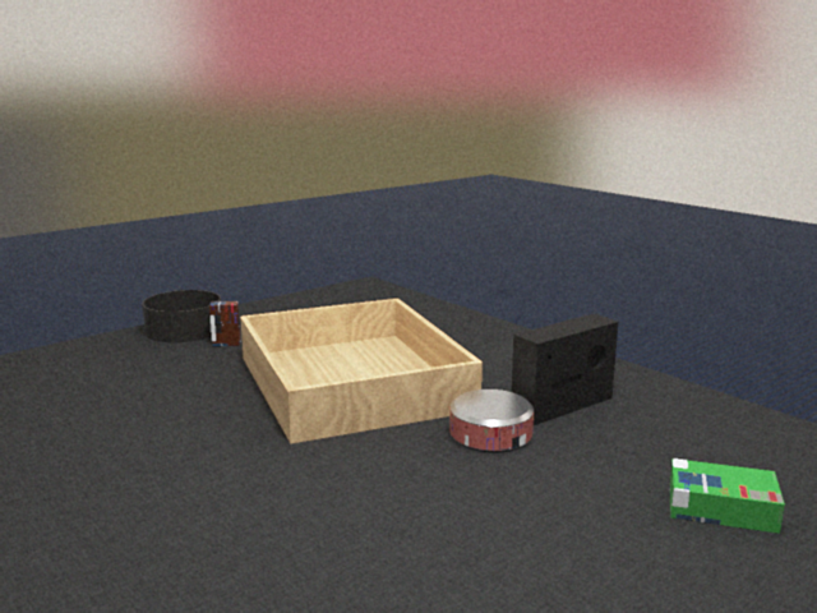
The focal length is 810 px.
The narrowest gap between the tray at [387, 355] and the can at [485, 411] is 0.015 m.
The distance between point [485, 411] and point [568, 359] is 0.119 m.
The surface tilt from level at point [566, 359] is 90 deg.
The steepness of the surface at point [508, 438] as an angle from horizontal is 90 deg.
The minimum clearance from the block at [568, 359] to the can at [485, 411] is 0.007 m.
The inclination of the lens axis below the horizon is 17 deg.
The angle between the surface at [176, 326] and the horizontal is 90 deg.
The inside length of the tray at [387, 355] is 0.245 m.
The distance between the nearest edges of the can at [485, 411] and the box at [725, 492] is 0.142 m.
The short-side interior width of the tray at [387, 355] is 0.202 m.
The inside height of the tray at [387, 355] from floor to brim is 0.051 m.
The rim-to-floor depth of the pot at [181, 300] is 0.037 m.
